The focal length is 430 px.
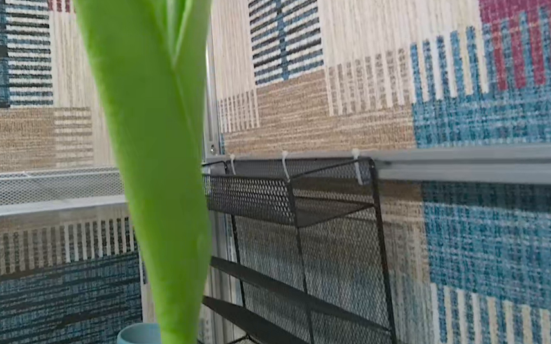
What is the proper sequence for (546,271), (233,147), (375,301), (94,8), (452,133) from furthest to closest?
(233,147), (375,301), (452,133), (546,271), (94,8)

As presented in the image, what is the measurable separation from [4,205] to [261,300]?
45.4 cm

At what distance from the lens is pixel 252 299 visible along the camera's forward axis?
80.3 centimetres

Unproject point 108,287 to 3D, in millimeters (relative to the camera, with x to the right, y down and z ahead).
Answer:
(-301, 195, 742)

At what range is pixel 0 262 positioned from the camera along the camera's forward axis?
2.057 ft

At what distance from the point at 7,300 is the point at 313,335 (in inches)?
19.08

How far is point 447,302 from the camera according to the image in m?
0.535

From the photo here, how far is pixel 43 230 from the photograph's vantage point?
66.9cm

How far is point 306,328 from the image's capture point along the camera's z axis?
0.709 meters

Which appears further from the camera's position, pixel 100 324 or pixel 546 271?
pixel 100 324

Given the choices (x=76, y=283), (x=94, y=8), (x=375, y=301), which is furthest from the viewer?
(x=76, y=283)

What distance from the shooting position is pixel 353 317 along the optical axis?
54.6 cm

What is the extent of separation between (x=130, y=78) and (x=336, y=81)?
1.794ft

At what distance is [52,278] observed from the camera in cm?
68.0

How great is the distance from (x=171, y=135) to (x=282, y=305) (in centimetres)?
69.3

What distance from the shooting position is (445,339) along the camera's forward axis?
541mm

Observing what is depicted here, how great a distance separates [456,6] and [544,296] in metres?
0.267

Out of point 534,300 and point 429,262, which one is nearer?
point 534,300

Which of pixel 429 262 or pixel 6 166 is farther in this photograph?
pixel 6 166

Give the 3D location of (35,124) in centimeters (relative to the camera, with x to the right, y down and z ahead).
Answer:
(-40.2, -7.4, 65.8)

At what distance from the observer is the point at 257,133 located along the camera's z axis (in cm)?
75.1

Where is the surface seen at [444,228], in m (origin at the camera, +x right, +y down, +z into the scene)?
(0.174, 0.056, 0.527)

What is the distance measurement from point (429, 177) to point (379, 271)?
0.166 metres
